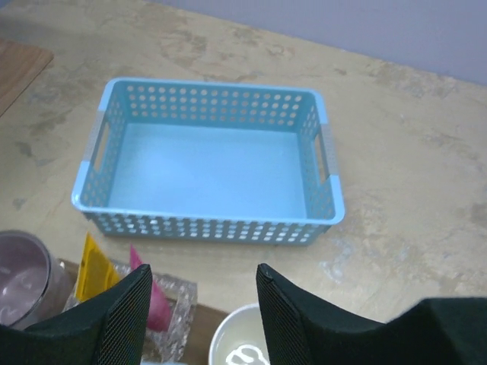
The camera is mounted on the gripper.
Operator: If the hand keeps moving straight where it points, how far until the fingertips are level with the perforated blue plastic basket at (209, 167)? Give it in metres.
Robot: Roughly 0.290 m.
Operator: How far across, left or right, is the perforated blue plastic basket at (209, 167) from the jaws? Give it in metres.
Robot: 0.006 m to the right.
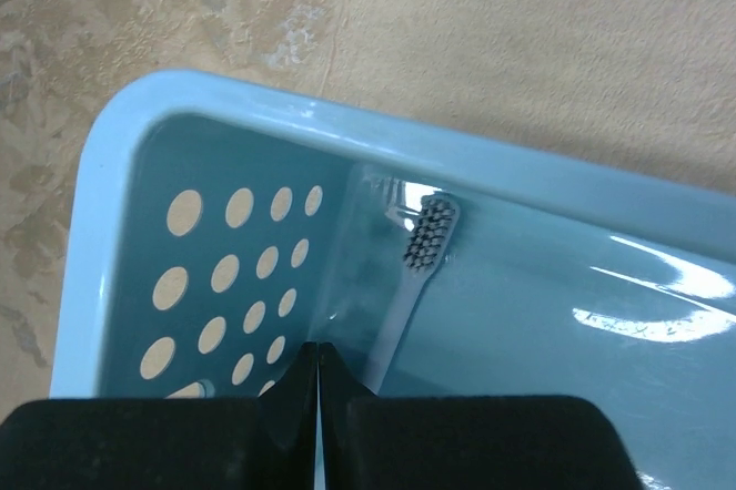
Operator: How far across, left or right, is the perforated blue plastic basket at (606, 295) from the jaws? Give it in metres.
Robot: 0.072 m to the right.
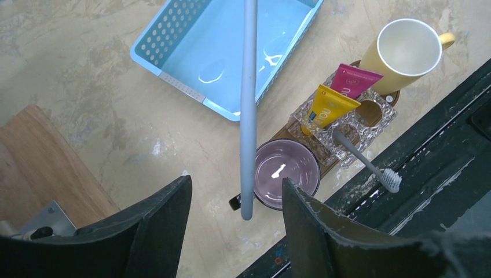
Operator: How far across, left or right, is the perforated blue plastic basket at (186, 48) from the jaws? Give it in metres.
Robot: 0.109 m to the left.
